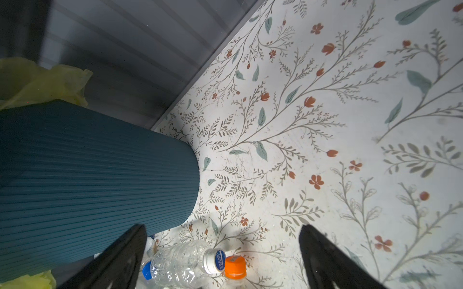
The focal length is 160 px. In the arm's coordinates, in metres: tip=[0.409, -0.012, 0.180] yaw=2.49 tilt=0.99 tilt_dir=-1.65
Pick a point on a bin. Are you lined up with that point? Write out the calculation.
Bin: at (87, 175)
Spot straight below the gripper: (301, 211)
Gap right in the image ≈ -0.186 m
Gap up in the image ≈ 0.043 m
Image right, in the arm's axes = (cos(yaw), sin(yaw)) = (cos(2.49), sin(2.49)) = (-0.795, 0.606)
Image up, in the arm's axes = (-sin(yaw), cos(yaw)) = (-0.606, -0.795)
Move = gap right * image right + gap up * image up = -0.186 * (-0.795, 0.606) + 0.043 * (-0.606, -0.795) = (0.122, -0.147) m
Goal = tip + move = (0.409, -0.012) + (0.122, -0.147) = (0.531, -0.159) m
Distance to move = sqrt(0.122^2 + (-0.147)^2) = 0.191 m
Lined up (within 0.02 m)? 0.191 >= 0.02, so no
